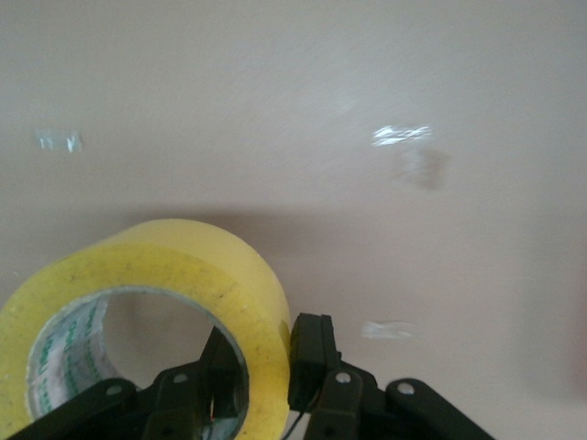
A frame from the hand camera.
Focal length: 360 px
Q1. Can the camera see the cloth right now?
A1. No

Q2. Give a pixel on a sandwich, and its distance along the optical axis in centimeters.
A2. I can't see the sandwich here.

